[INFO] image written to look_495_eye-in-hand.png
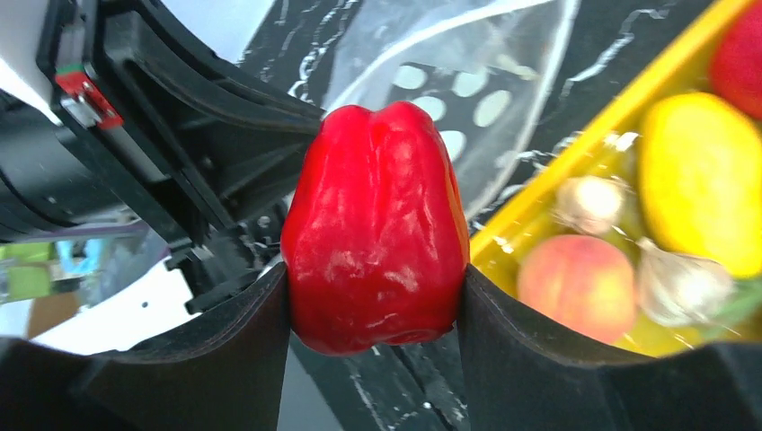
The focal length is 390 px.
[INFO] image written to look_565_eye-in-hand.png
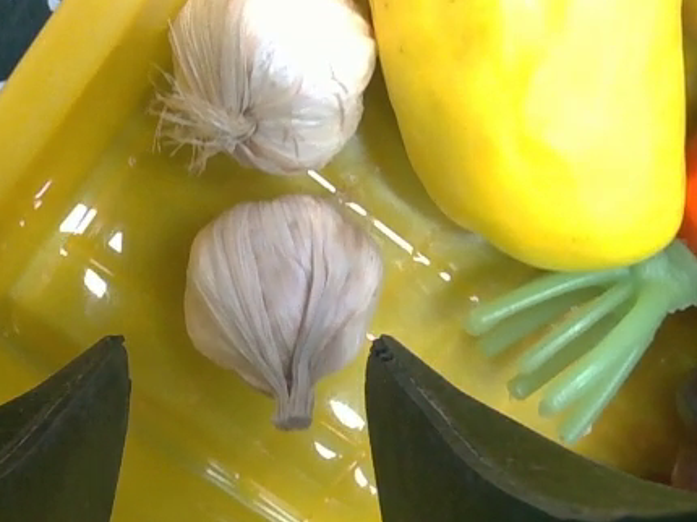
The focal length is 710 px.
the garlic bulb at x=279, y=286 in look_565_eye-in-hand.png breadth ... 0.044 m
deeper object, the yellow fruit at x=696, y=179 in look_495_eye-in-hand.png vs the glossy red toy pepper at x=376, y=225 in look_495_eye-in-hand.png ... the yellow fruit
